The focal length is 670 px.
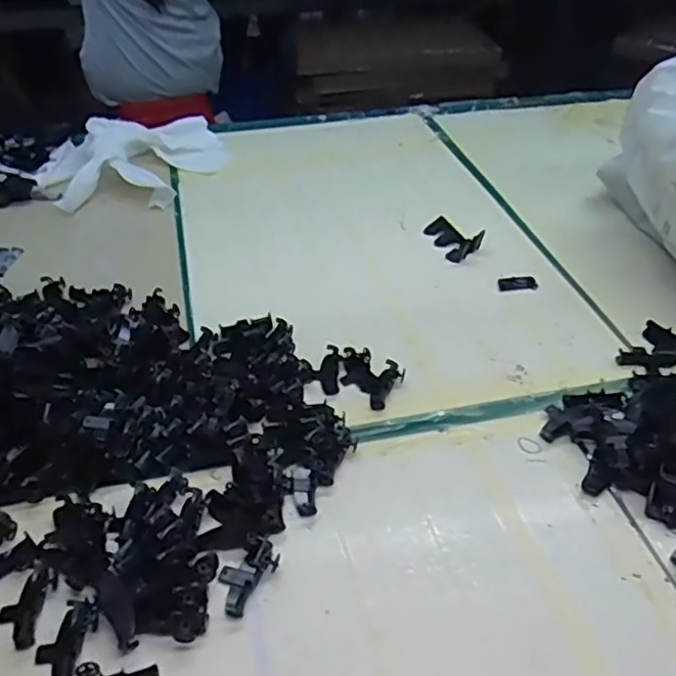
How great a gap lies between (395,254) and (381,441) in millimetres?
233

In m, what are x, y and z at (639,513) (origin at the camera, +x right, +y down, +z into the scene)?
(0.179, 0.104, 0.396)

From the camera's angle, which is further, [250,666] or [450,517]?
[450,517]

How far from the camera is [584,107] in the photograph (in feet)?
3.034

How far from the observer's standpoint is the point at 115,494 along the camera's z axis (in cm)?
40.0

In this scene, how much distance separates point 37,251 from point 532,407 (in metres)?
0.464

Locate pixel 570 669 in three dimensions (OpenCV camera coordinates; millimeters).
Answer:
(112, 161, 322)

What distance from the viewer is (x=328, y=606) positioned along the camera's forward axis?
34.8cm

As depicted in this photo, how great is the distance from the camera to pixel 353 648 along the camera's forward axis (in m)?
0.331

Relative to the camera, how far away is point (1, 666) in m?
0.319

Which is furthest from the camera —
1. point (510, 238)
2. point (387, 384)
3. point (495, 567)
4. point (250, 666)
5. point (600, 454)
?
point (510, 238)

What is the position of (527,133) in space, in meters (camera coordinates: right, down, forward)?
(0.248, -0.268, 0.880)

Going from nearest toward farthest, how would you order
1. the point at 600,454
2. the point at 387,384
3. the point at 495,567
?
the point at 495,567 < the point at 600,454 < the point at 387,384

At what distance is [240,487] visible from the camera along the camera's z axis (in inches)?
15.52

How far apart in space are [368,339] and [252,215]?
21.6cm

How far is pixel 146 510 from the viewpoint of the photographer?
379 mm

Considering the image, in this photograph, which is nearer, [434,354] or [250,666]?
[250,666]

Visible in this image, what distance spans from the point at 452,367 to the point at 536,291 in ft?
0.436

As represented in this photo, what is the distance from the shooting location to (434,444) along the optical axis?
43.6 cm

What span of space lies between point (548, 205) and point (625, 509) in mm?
528

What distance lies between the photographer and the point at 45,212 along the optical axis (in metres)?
0.687

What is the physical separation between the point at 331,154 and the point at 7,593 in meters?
0.579

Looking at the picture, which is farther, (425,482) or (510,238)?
(510,238)
